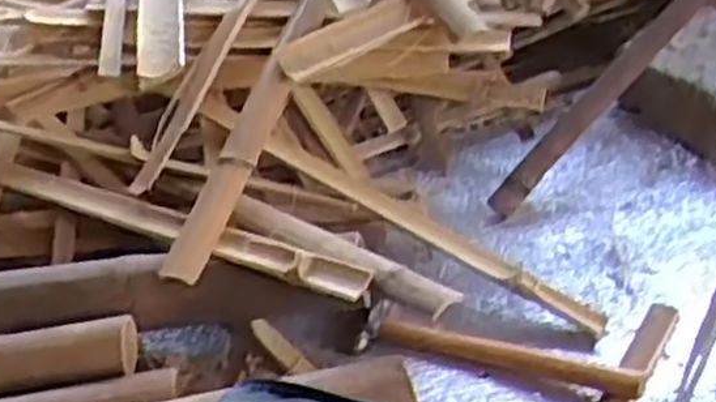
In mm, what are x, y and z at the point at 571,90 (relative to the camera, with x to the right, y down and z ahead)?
(268, -139, 1256)

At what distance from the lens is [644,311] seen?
35.81 inches

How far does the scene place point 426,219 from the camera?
98.9 cm

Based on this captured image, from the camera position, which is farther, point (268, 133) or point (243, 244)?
point (268, 133)

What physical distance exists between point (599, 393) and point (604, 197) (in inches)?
10.95

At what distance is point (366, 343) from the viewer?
0.919 meters

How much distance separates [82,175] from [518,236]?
463 mm

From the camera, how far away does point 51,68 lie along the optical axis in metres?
1.082

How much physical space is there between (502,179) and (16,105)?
0.535m

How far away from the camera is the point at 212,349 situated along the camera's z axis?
0.944m

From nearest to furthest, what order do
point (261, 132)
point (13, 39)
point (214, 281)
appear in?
point (214, 281) < point (261, 132) < point (13, 39)

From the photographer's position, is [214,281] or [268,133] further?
[268,133]

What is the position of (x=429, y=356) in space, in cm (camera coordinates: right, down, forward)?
(6.3, 13.9, 89.4)

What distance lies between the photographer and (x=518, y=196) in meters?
1.048

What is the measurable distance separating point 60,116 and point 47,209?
12.6 cm

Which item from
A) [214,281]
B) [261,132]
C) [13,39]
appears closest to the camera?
[214,281]

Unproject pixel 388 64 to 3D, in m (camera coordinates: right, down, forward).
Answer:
(0.032, -0.142, 1.031)

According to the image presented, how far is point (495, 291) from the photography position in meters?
0.933

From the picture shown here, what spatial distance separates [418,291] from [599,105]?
388mm

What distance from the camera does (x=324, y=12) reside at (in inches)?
41.23

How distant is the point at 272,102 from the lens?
1.010 metres

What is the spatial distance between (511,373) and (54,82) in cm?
58.4

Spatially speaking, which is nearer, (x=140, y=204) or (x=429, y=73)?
(x=140, y=204)
